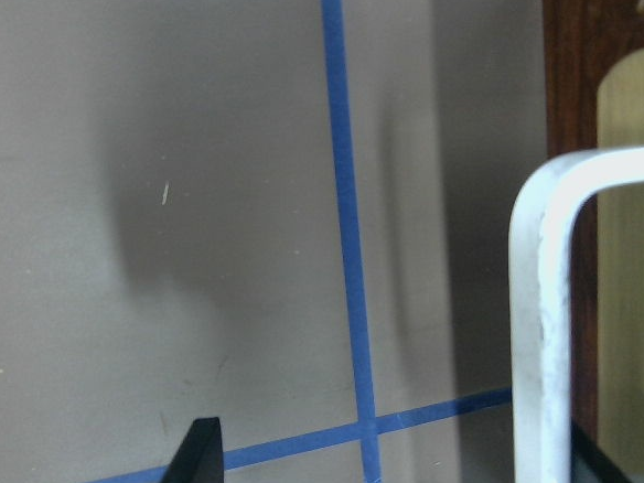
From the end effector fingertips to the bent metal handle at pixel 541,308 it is 64 mm.
